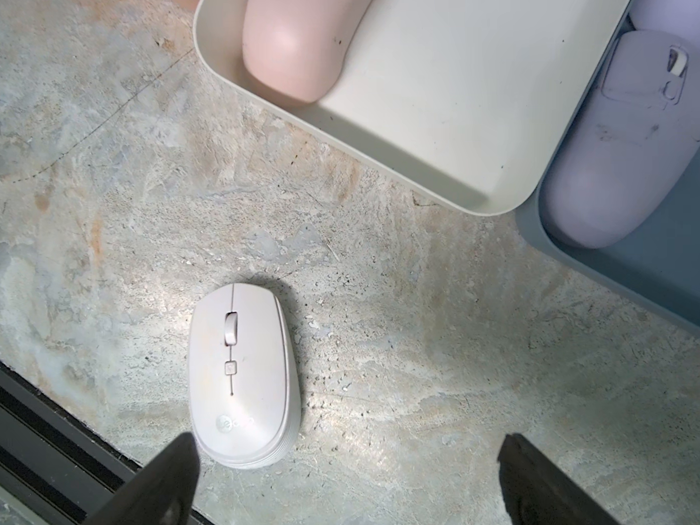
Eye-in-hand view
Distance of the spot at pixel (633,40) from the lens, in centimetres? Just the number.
18
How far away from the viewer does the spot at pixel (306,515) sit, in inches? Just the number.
8
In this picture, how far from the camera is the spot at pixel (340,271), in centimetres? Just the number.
21
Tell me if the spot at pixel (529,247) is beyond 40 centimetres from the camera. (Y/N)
N
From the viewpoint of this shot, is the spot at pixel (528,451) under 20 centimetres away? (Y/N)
Y
